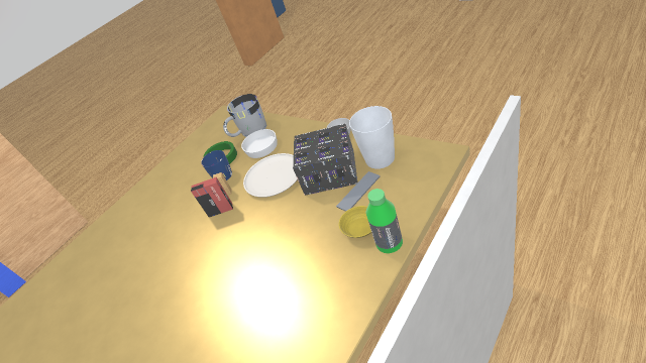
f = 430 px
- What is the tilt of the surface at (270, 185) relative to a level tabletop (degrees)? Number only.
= 0
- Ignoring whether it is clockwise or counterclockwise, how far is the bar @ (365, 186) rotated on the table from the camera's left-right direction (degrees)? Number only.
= 49
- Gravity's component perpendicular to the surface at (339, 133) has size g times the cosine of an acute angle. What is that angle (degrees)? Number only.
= 0
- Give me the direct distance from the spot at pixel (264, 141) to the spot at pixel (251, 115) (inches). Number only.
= 3
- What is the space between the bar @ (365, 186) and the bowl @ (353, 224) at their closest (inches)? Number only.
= 1
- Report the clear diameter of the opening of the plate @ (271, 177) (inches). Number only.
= 6
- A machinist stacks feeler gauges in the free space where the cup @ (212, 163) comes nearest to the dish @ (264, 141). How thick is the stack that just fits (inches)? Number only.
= 2
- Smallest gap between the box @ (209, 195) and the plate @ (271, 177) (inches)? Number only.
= 2
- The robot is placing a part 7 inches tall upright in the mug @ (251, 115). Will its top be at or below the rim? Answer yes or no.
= no
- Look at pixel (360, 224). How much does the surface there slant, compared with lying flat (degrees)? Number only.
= 0
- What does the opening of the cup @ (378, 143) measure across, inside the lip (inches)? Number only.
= 4
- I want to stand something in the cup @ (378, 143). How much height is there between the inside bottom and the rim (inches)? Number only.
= 5
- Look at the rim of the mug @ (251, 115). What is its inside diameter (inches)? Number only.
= 3
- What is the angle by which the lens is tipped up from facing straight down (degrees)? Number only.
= 49
